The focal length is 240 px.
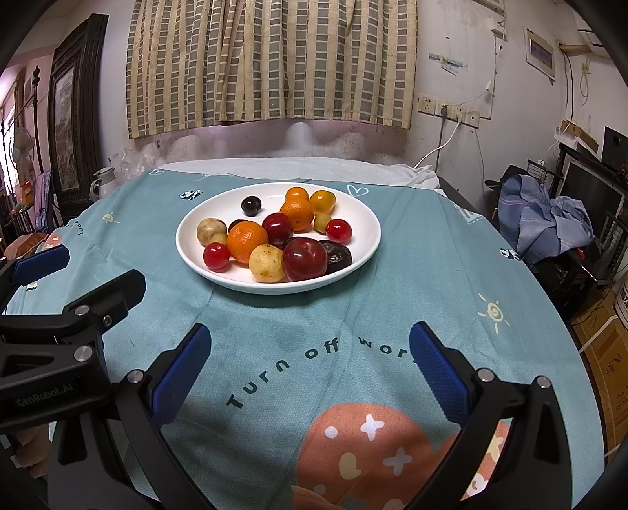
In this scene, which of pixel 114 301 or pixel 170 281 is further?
pixel 170 281

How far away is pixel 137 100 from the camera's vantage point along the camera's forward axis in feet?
2.78

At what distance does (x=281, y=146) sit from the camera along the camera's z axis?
3.495 feet

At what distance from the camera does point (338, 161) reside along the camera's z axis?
0.61 m

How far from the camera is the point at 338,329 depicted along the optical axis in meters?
0.20

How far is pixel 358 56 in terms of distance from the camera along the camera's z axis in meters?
0.69

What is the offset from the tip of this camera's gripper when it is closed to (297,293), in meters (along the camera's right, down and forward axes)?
(-0.014, 0.000, 0.103)

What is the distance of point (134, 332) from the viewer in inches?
7.11

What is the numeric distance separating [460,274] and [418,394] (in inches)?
5.89

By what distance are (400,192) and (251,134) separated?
0.90 metres

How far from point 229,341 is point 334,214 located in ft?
0.81

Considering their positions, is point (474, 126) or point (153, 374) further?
point (474, 126)

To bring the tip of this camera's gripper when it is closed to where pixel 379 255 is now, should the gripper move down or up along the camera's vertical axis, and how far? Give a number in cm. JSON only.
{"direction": "up", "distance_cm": 3.8}

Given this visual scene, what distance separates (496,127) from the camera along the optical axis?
82.7 centimetres

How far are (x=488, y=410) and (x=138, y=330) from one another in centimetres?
26.1

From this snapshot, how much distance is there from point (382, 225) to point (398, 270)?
0.325 feet

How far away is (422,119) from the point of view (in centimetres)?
90.7

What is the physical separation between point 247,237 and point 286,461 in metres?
0.21

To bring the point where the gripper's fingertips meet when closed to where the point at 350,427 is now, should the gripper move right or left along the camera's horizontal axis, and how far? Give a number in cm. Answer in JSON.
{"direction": "right", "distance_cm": 2.5}

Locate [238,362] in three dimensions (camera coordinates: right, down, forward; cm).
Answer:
(-5.7, 8.3, 17.1)

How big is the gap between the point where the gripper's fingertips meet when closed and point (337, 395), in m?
0.07

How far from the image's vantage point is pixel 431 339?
0.293 ft

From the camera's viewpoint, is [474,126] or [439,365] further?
[474,126]

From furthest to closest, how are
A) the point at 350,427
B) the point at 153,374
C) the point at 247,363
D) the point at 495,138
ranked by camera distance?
the point at 495,138 → the point at 247,363 → the point at 350,427 → the point at 153,374

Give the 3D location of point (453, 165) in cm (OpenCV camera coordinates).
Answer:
(72.0, -45.9, 99.9)

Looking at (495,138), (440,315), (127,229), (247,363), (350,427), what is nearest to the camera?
(350,427)

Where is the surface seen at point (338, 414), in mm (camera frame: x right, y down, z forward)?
(19, 107, 138)
